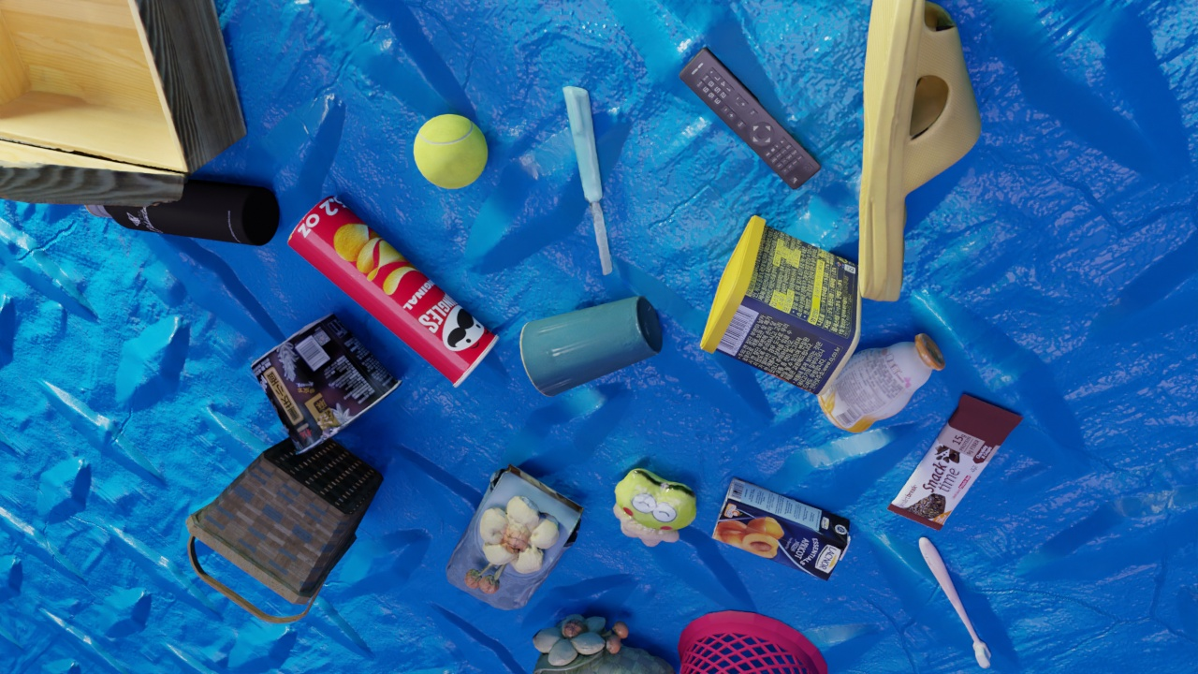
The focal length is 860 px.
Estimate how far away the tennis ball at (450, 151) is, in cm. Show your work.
Opposite edges: (450, 114), (450, 189)
Actual size across the line of sight ≈ 6.8 cm
Size in the image = 189 − 114 = 75 px
Distance = focal length × actual size ÷ size in the image = 860 × 6.8 ÷ 75 = 78.0 cm
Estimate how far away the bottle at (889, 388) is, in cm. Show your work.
Opposite edges: (925, 334), (834, 425)
Actual size across the line of sight ≈ 11.4 cm
Size in the image = √((925 − 834)² + (425 − 334)²) = 129 px
Distance = focal length × actual size ÷ size in the image = 860 × 11.4 ÷ 129 = 76.0 cm
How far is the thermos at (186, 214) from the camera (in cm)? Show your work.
Opposite edges: (86, 205), (277, 230)
Actual size across the line of sight ≈ 20.5 cm
Size in the image = √((277 − 86)² + (230 − 205)²) = 193 px
Distance = focal length × actual size ÷ size in the image = 860 × 20.5 ÷ 193 = 91.3 cm
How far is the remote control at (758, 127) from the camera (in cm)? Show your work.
Opposite edges: (690, 59), (810, 178)
Actual size across the line of sight ≈ 13.7 cm
Size in the image = √((810 − 690)² + (178 − 59)²) = 169 px
Distance = focal length × actual size ÷ size in the image = 860 × 13.7 ÷ 169 = 69.7 cm
